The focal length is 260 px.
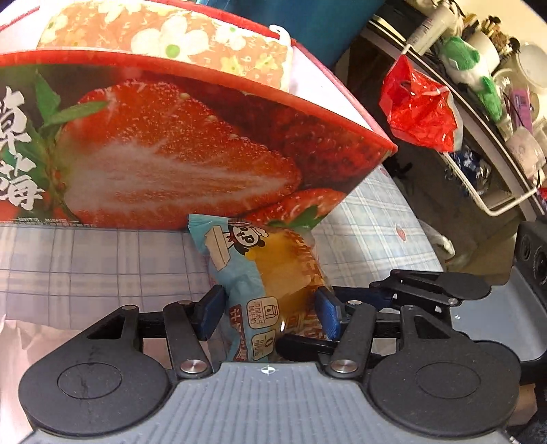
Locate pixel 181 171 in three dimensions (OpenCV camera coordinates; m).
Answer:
(-0.050, -0.034, 0.137)

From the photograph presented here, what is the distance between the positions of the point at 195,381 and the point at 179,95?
0.107m

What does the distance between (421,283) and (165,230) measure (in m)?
0.202

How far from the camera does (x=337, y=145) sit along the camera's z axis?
15.1 cm

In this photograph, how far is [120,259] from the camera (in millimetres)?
158

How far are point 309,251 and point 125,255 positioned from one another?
0.424ft

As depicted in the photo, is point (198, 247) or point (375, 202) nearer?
point (198, 247)

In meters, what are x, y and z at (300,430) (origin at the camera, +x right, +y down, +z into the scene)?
(0.006, 0.039, 0.039)

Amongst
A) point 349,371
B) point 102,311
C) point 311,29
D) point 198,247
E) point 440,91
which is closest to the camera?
point 349,371

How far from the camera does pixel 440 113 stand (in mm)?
316

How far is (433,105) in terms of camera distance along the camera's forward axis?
0.315 metres

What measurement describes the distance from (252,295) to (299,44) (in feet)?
1.026

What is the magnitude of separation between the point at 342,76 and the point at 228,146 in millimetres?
694

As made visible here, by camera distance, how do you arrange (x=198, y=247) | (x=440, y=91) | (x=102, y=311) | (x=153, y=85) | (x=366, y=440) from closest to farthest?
1. (x=366, y=440)
2. (x=153, y=85)
3. (x=102, y=311)
4. (x=198, y=247)
5. (x=440, y=91)

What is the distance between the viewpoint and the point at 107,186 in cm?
12.6

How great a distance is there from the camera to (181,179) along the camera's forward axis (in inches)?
5.61

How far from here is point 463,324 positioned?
117 mm

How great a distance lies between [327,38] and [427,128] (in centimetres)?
24.1

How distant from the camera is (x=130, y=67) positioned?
0.076 metres

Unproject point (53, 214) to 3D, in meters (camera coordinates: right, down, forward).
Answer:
(-0.145, -0.011, 0.127)

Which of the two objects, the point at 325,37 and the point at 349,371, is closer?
the point at 349,371

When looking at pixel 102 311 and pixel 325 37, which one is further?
pixel 325 37

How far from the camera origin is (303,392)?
4.9 centimetres
